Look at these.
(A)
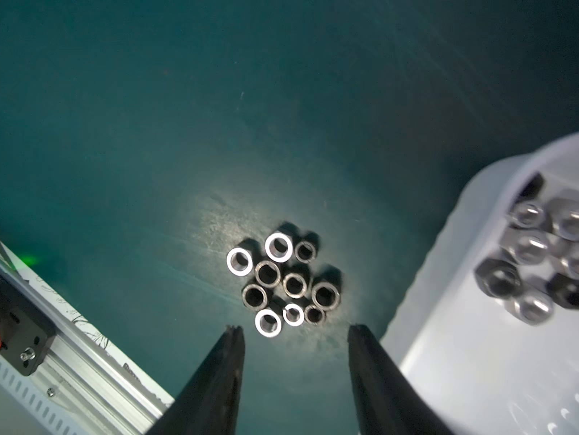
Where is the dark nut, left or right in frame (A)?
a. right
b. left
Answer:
a
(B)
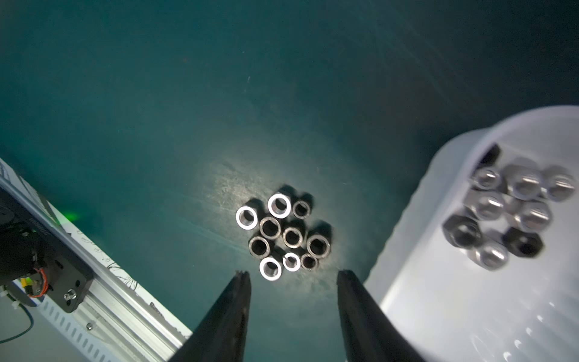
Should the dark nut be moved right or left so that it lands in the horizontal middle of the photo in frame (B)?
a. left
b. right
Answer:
a
